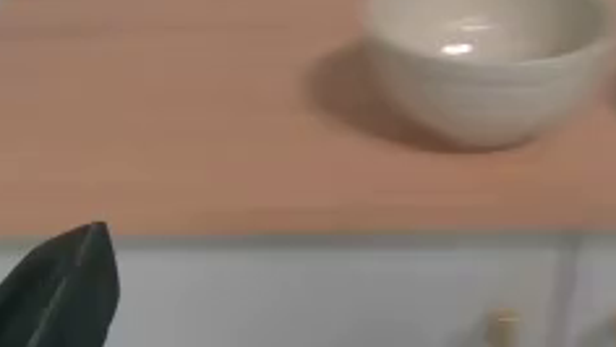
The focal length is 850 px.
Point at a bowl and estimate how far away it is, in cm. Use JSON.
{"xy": [492, 32], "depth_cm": 53.9}
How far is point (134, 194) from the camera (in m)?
0.452
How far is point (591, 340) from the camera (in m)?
0.523
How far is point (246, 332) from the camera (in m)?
0.513
